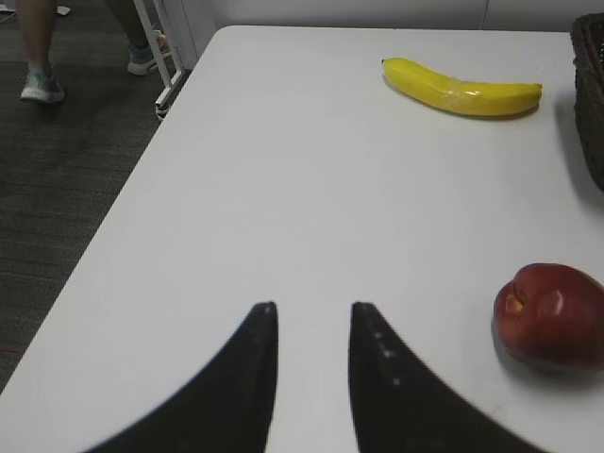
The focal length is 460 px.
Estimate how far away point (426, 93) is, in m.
0.487
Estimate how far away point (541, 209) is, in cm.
39.8
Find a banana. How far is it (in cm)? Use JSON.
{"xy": [463, 88], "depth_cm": 47.0}
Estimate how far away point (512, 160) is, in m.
0.436
